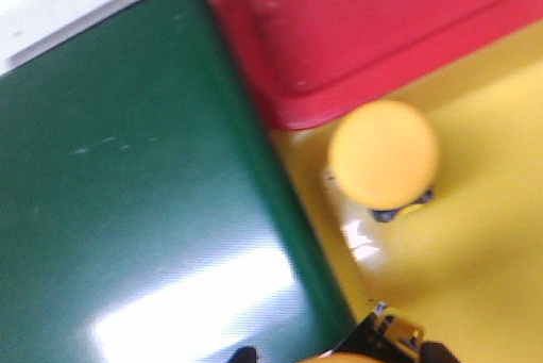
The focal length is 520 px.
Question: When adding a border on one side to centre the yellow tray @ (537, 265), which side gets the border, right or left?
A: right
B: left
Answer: A

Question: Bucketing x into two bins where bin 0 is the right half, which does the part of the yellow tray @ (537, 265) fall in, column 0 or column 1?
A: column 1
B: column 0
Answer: B

